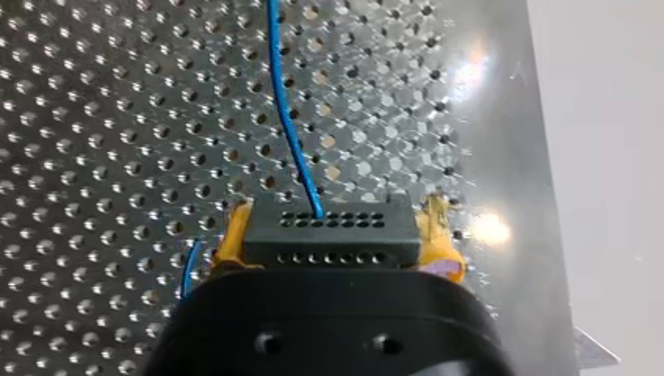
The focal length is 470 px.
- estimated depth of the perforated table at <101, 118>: 29 cm
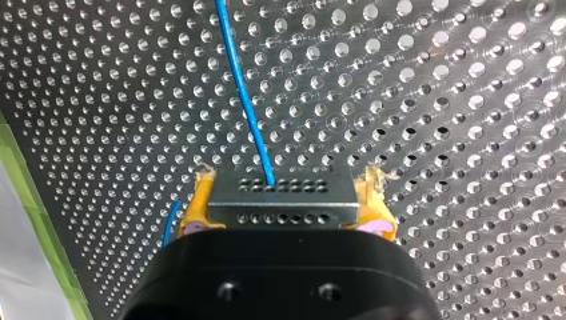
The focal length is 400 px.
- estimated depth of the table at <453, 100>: 25 cm
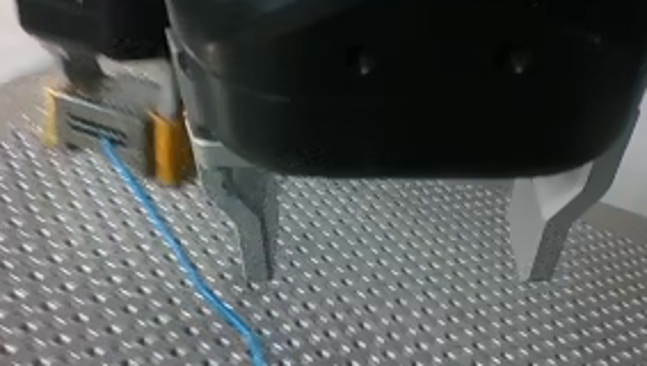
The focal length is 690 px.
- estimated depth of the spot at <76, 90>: 28 cm
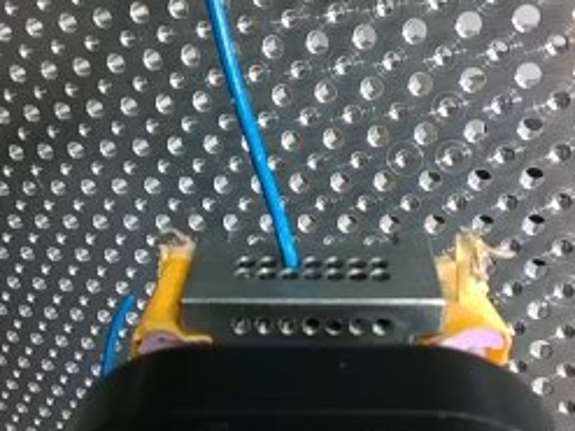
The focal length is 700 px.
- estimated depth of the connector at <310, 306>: 12 cm
